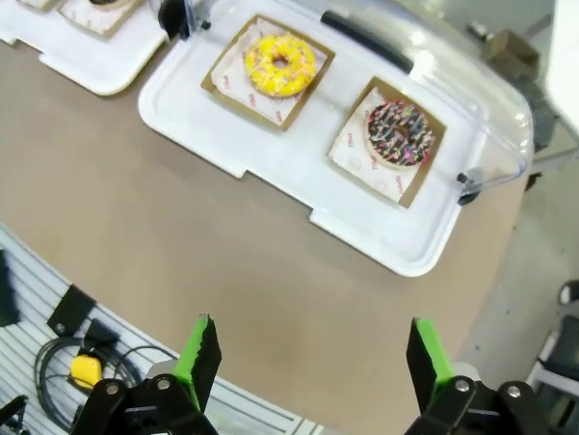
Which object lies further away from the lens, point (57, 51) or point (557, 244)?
point (557, 244)
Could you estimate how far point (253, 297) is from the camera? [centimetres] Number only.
43.8
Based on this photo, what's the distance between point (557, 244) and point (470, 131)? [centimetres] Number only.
175.6
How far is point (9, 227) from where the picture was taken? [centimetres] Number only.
40.7
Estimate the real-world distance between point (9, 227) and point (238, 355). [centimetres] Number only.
39.6
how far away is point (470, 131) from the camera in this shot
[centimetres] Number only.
47.7
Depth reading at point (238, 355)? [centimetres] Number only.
43.0
